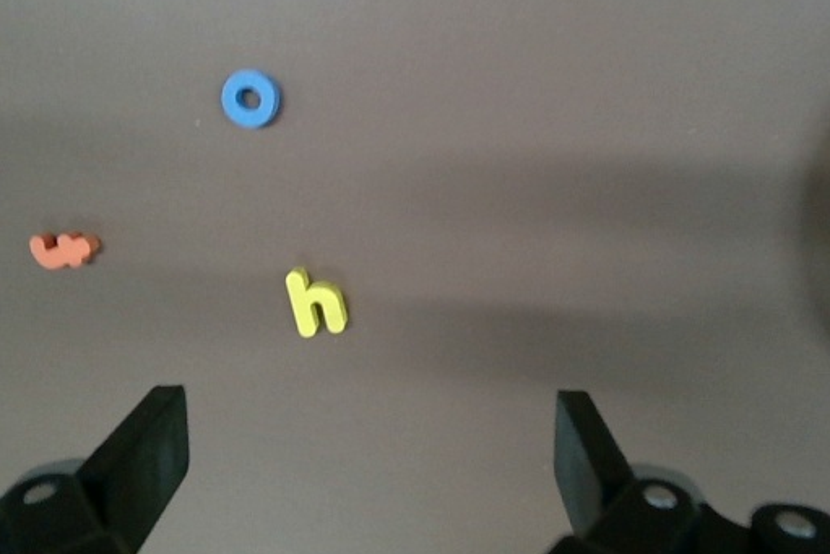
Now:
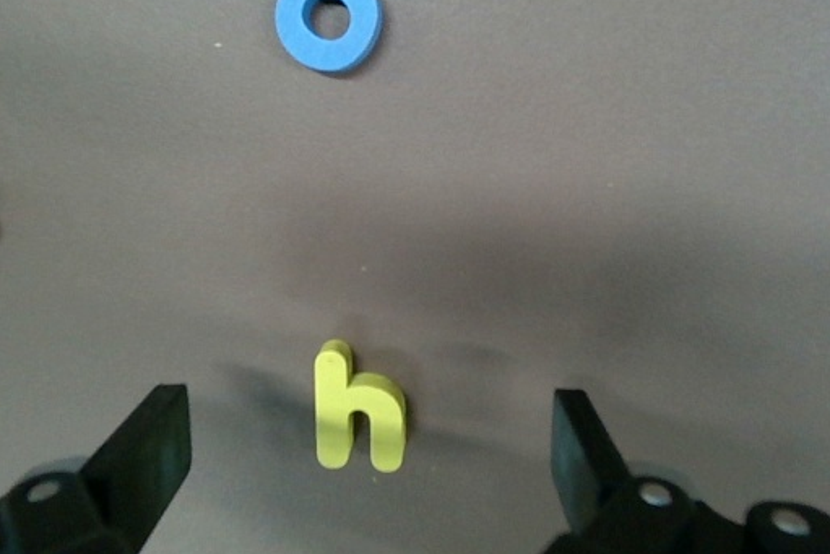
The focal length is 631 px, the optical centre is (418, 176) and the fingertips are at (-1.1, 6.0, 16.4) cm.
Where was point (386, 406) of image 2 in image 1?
[330, 296]
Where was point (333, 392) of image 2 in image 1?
[299, 295]
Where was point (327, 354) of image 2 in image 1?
[291, 275]
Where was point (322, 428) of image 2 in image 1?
[297, 315]
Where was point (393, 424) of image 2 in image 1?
[337, 306]
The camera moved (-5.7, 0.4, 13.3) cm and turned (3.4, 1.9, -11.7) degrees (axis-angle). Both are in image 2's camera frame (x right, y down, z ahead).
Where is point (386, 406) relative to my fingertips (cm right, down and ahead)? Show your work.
In image 1: (330, 296)
Lens distortion: small
Corrected for the turn = (330, 296) rotated by (-3.4, -1.9, 11.7) degrees = (281, 313)
Disparity in x = 281 − 386 = -105 px
Pixels from centre = 281 − 418 = -137 px
Depth = (focal length × move right − pixels from centre × move ahead) ÷ disparity = (631 × (-5.7) − (-137) × 13.3) ÷ (-105) = (-3596.7 − (-1822.1)) ÷ (-105) = -1774.6 ÷ (-105) = 16.9 cm
Right of the camera = (x − centre x) × depth ÷ focal length = (386 − 418) × 16.9 ÷ 631 = -0.9 cm
Down from the camera = (y − centre y) × depth ÷ focal length = (406 − 176) × 16.9 ÷ 631 = 6.2 cm
From the fingertips = (right, down, depth) − fingertips = (-0.9, 6.2, 16.9) − (-1.1, 6.0, 16.4) = (0.2, 0.2, 0.5) cm
If I closed now, would that point be between the fingertips? maybe
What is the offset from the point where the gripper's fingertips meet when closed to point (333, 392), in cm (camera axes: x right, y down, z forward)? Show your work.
In image 1: (299, 295)
Lens distortion: small
Corrected for the turn = (299, 295) rotated by (-3.4, -1.9, 11.7) degrees = (250, 306)
Disparity in y = 306 − 392 = -86 px
Pixels from centre = 306 − 176 = 130 px
Depth = (focal length × move down − pixels from centre × move ahead) ÷ disparity = (631 × 0.4 − 130 × 13.3) ÷ (-86) = (252.4 − 1729) ÷ (-86) = -1476.6 ÷ (-86) = 17.2 cm
Right of the camera = (x − centre x) × depth ÷ focal length = (333 − 418) × 17.2 ÷ 631 = -2.3 cm
Down from the camera = (y − centre y) × depth ÷ focal length = (392 − 176) × 17.2 ÷ 631 = 5.9 cm
From the fingertips = (right, down, depth) − fingertips = (-2.3, 5.9, 17.2) − (-1.1, 6.0, 16.4) = (-1.2, -0.1, 0.8) cm
If I closed now, would that point be between the fingertips? maybe
